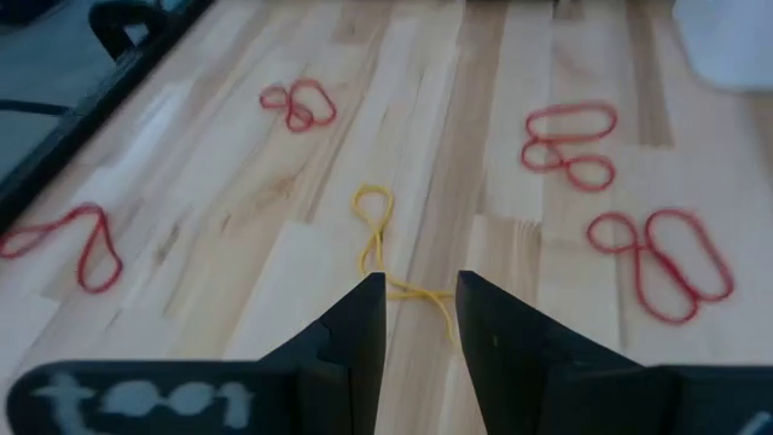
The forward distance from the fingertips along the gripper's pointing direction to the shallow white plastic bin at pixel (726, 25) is 213 millimeters.
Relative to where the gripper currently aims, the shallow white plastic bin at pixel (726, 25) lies 231 millimeters right and 92 millimeters up.
